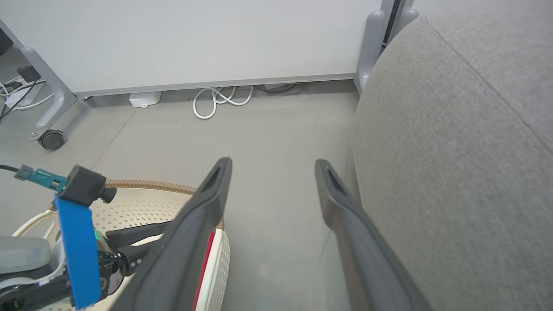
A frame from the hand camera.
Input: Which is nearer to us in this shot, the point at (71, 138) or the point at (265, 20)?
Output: the point at (265, 20)
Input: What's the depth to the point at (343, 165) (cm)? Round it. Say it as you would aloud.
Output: fifty-one centimetres
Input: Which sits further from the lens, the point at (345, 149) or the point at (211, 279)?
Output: the point at (345, 149)
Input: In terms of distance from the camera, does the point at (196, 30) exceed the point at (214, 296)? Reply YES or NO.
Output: YES
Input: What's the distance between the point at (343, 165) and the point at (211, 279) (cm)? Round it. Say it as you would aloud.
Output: thirty-eight centimetres
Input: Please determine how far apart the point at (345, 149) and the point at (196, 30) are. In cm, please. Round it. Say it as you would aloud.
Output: forty-eight centimetres
